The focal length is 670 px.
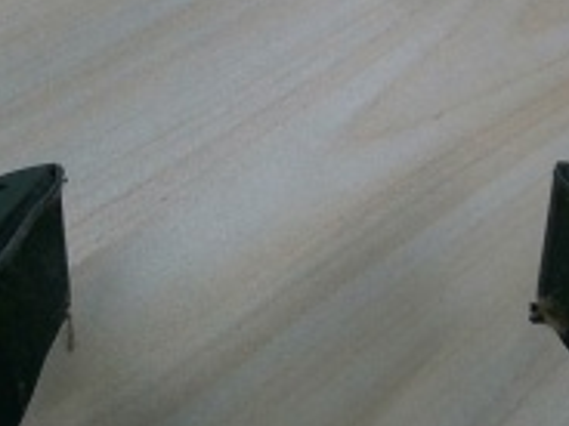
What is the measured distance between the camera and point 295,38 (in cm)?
13.5

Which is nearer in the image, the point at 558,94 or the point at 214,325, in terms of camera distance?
the point at 214,325

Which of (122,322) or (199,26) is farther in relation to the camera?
(199,26)

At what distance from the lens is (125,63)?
0.127 metres

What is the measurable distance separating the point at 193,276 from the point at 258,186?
0.020 metres

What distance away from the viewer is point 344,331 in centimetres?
11.7

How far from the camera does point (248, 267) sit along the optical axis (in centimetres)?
11.8

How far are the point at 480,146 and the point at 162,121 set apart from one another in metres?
0.063

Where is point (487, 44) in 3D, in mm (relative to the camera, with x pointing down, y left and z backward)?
(-36, -43, -143)

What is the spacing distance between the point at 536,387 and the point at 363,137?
0.054 meters

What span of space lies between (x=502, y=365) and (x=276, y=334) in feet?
0.130

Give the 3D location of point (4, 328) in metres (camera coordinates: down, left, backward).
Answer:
(0.013, 0.031, -0.073)

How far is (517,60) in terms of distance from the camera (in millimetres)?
143

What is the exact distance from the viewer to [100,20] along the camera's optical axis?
129 mm

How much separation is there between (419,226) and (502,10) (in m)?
0.056

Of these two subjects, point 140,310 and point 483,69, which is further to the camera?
point 483,69

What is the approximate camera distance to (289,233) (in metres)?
0.122

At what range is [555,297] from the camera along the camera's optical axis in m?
0.093

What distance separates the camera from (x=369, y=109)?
13.3cm

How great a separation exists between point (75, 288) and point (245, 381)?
0.105 feet

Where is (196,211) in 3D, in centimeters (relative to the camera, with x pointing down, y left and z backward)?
(0.0, 1.6, -12.0)
